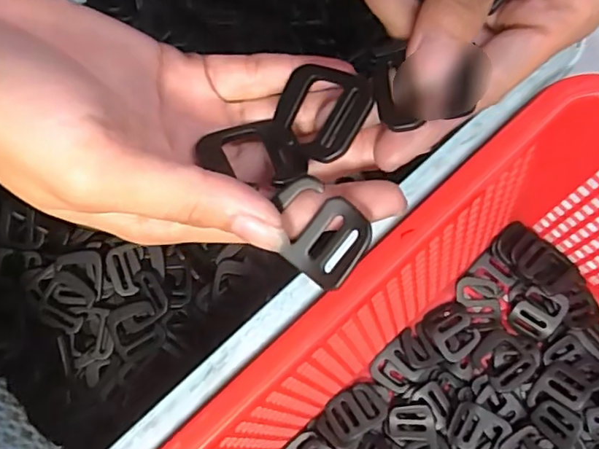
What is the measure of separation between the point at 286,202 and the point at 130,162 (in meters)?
0.046

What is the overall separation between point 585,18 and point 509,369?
0.212m

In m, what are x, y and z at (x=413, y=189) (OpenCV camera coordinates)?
(0.049, -0.015, 0.241)

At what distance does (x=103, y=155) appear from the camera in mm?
144

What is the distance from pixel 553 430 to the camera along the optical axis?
12.04 inches

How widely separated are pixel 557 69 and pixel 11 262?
0.315 m

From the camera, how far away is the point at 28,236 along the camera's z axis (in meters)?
0.338

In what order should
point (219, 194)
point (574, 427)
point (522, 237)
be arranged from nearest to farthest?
point (219, 194), point (574, 427), point (522, 237)

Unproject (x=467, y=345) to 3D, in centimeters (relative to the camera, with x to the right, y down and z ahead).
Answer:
(9.9, 7.1, 32.7)

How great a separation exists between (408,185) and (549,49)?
0.086 m

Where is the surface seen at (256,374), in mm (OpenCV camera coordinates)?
(-17, 59, 220)

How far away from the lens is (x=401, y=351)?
33.0 cm

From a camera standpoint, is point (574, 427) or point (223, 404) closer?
point (223, 404)

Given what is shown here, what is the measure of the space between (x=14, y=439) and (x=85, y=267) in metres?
0.099

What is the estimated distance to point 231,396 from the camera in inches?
8.60

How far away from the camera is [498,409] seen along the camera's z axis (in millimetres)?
314

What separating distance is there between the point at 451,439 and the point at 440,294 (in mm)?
82

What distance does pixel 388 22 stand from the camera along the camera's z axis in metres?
0.183

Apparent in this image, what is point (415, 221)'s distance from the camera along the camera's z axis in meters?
0.229

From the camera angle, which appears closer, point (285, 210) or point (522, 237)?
point (285, 210)

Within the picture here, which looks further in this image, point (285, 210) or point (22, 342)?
point (22, 342)

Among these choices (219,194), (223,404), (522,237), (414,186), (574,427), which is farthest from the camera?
(522,237)

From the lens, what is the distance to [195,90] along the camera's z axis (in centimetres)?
18.8
